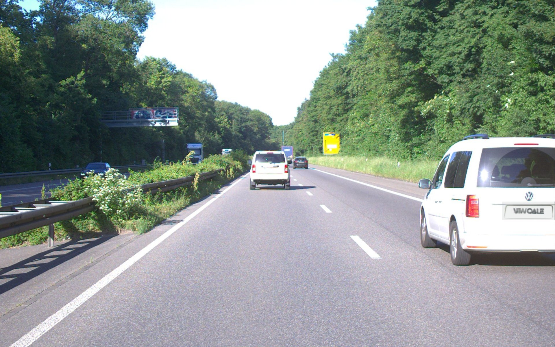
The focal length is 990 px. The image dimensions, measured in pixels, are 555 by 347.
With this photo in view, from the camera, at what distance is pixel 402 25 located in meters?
66.0

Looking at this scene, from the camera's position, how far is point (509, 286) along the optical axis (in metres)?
11.8

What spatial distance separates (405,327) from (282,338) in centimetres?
124

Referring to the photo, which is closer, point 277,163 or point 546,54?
point 546,54

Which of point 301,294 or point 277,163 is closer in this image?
point 301,294

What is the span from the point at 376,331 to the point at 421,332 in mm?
400

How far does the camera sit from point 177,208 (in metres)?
25.7

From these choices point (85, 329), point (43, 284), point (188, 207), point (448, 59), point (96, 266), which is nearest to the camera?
point (85, 329)

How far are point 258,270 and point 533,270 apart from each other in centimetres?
366

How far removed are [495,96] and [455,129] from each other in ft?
55.9

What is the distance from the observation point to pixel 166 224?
21559 mm

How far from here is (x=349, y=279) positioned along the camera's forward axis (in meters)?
12.2

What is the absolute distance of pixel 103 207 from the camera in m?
20.7

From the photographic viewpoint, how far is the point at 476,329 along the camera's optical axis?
884 cm

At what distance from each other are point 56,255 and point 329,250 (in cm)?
441

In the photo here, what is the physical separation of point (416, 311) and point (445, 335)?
1321 millimetres

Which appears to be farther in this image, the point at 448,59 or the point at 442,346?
the point at 448,59

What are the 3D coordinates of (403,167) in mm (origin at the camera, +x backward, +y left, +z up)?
(-70302, -9096, 153)

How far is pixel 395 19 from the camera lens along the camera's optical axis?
218 ft

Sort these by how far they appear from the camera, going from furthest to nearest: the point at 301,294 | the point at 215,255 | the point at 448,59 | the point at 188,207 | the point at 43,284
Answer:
1. the point at 448,59
2. the point at 188,207
3. the point at 215,255
4. the point at 43,284
5. the point at 301,294

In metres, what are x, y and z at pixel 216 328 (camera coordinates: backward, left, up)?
(-8.67, 0.52, -1.38)

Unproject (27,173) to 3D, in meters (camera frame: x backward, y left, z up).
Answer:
(-65.27, 16.36, -0.25)

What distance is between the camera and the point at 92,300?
406 inches
